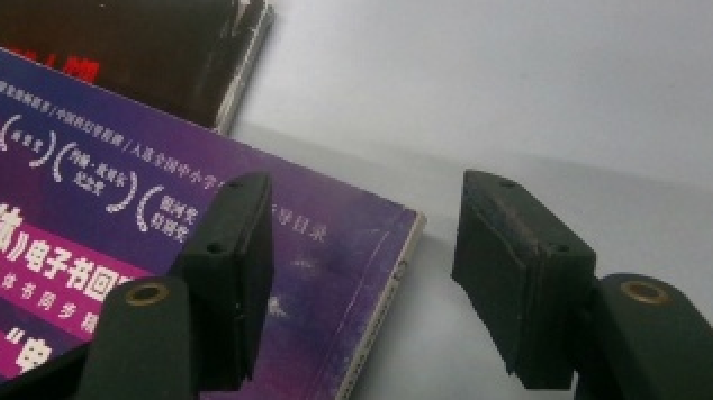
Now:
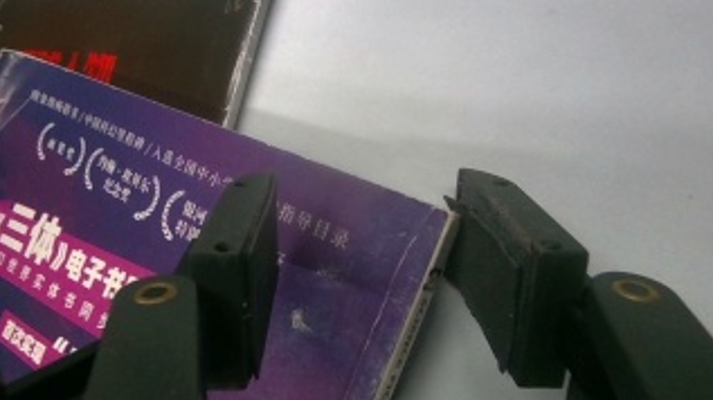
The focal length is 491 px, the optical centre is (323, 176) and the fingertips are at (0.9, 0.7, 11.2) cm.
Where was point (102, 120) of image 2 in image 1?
[77, 115]
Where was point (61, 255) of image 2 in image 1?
[21, 245]
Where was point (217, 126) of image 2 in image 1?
[202, 129]
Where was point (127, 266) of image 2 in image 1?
[96, 257]
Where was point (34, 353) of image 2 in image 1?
out of view
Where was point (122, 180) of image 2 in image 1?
[96, 174]
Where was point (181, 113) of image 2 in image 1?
[166, 115]
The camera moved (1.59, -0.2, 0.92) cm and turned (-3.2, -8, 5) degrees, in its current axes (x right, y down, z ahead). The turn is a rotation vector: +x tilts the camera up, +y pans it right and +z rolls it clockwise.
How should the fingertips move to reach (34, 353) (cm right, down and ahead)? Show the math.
Match in image 1: out of view, so can't triangulate
Estimated depth ~ 15.3 cm
Right of the camera = (x - centre x) * depth / focal length = (34 - 323) * 15.3 / 491 = -9.0 cm
Down from the camera = (y - centre y) * depth / focal length = (353 - 176) * 15.3 / 491 = 5.5 cm
From the fingertips = (right, down, depth) - fingertips = (-9.0, 5.5, 15.3) - (0.9, 0.7, 11.2) = (-9.9, 4.8, 4.1) cm
Between the fingers? no
